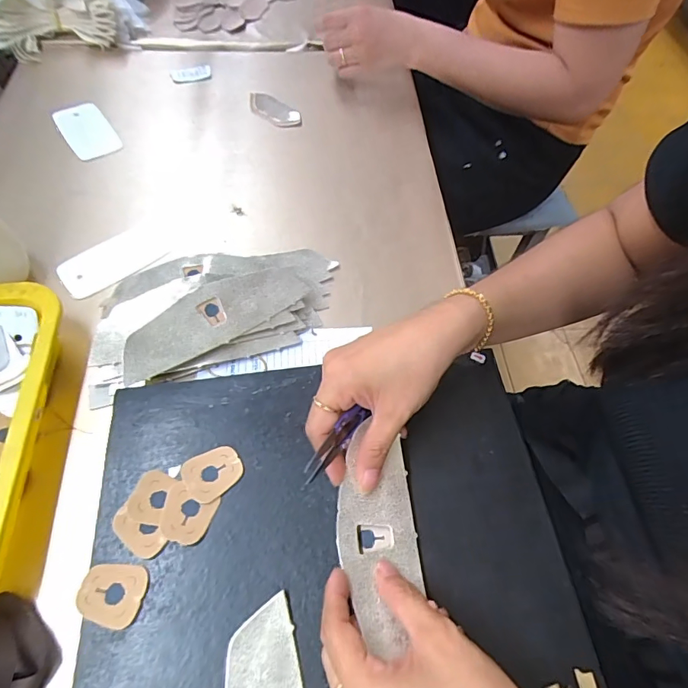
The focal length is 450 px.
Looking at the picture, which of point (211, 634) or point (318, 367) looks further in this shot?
point (318, 367)

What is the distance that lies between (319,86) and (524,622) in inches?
24.14

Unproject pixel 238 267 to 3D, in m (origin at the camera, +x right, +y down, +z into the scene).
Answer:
(-0.094, -0.069, 0.403)

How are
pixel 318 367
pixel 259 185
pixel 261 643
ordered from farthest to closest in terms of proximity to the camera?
pixel 259 185, pixel 318 367, pixel 261 643

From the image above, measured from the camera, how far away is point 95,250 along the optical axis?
1.436 ft

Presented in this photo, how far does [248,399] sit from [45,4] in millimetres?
648

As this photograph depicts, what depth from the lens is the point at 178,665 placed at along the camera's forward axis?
26.0 centimetres

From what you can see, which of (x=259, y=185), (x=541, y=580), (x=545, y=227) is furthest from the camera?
(x=545, y=227)

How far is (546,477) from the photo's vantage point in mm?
351

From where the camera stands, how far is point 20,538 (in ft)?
1.012

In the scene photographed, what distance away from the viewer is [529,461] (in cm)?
33.2

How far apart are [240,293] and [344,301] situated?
98 millimetres

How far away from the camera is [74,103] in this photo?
1.804 feet

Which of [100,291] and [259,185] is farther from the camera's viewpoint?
[259,185]

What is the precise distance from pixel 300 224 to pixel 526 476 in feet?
1.056

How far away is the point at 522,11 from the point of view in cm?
55.9

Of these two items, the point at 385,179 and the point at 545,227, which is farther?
the point at 545,227

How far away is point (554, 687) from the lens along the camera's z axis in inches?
10.39

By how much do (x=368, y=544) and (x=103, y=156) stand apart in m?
0.498

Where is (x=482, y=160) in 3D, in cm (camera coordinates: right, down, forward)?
(20.5, -27.3, 66.8)

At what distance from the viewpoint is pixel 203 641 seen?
266mm

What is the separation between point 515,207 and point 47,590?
761mm

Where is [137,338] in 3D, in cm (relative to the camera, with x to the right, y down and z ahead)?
(-16.2, -0.4, 35.3)
